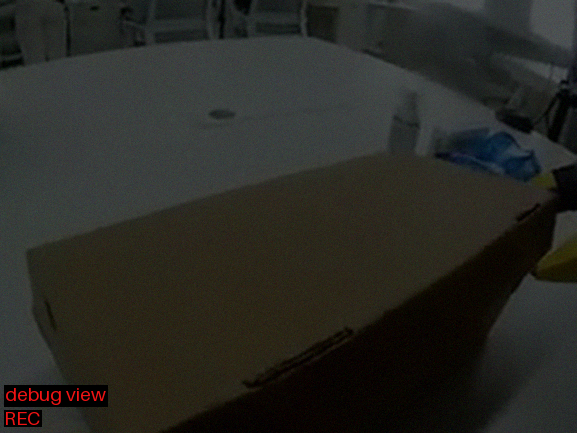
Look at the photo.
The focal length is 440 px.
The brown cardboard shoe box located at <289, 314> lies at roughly 13.8 cm from the camera.
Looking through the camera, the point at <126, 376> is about 11.2 cm away.
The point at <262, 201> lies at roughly 22.6 cm from the camera.
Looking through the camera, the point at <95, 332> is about 13.1 cm away.
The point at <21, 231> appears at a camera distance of 35.6 cm.
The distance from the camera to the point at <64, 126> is 57.3 cm.
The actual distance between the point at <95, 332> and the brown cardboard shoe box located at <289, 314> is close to 6.5 cm.
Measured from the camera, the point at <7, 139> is 52.7 cm away.
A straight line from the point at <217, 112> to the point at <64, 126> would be 23.6 cm long.
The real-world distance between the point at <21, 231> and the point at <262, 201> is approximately 27.2 cm.
